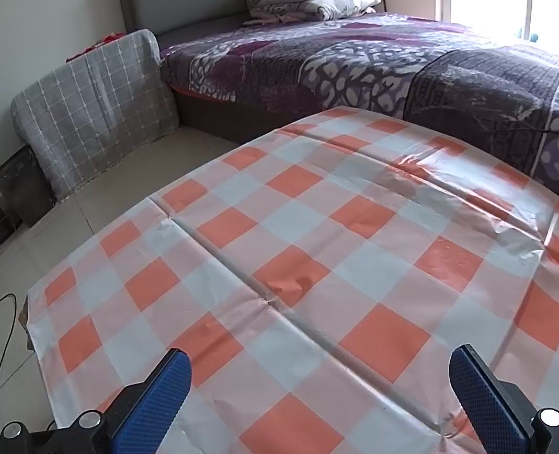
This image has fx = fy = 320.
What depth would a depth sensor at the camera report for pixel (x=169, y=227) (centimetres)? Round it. 40
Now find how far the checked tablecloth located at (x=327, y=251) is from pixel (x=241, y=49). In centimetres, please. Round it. 88
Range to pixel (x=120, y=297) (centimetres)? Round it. 33
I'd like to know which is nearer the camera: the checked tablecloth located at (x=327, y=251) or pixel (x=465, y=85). checked tablecloth located at (x=327, y=251)
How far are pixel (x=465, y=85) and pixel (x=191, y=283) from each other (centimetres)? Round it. 53
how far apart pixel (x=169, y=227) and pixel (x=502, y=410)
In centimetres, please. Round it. 40
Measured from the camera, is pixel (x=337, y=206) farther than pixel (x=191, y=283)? yes
